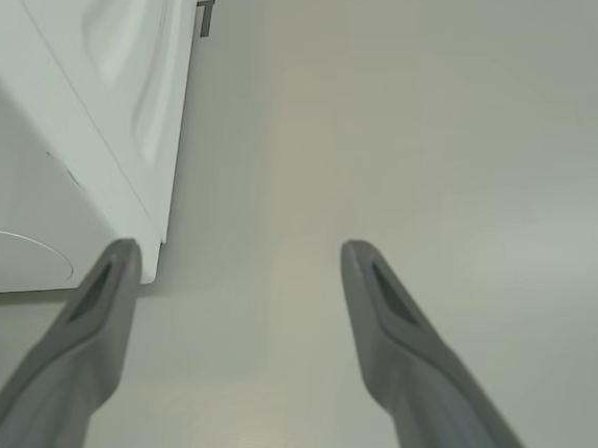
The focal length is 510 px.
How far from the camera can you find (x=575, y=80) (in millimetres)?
585

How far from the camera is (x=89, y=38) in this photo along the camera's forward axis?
0.36 meters

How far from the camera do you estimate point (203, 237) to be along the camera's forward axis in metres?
0.51

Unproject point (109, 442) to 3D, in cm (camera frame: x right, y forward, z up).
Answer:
(-15.6, 39.1, -18.1)

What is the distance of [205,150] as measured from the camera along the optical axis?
1.924 feet

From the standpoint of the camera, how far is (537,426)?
1.243 feet

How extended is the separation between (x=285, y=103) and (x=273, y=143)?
68mm

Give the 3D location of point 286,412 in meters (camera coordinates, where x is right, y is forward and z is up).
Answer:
(-0.011, 0.399, -0.150)

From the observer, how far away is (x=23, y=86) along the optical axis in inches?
10.29

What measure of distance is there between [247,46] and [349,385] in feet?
1.59

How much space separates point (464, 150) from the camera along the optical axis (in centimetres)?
54.4

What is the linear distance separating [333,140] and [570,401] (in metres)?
0.33

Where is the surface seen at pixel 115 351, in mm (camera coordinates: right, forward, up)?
(-33, 86, -23)

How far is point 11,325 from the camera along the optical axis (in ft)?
1.51

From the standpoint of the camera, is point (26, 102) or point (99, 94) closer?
point (26, 102)

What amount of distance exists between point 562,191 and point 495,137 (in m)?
0.09

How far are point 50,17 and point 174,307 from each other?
10.53 inches

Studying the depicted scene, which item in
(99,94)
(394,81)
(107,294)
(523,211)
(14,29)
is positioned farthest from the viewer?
(394,81)

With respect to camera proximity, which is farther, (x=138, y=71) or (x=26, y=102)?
(x=138, y=71)

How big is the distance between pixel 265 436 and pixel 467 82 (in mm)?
438

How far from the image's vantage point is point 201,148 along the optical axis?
0.59 meters

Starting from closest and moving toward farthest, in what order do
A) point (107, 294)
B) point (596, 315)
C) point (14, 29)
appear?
point (107, 294)
point (14, 29)
point (596, 315)

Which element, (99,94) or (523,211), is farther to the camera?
(523,211)
